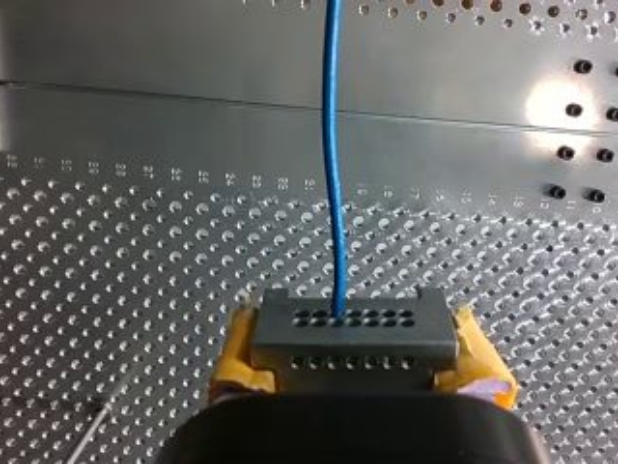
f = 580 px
- The point at (213, 51) further away than the point at (107, 422)? Reply YES or NO.
- NO
- The point at (483, 232) to the point at (499, 269), how far? Use a full sentence.
- From the point at (483, 232) to the point at (499, 269) it is 3.2 centimeters.
- What distance is the point at (267, 74) from the camera at? Use a full sentence.
- The picture puts the point at (267, 74) at a depth of 41.9 centimeters.
- Camera-to-point at (252, 180) range? Use a full sentence.
- The camera is separated from the point at (252, 180) by 44.1 centimeters.
- please estimate depth for the point at (499, 269)
Use a full sentence.
- From the lens, the point at (499, 269) is about 45.2 centimeters away.
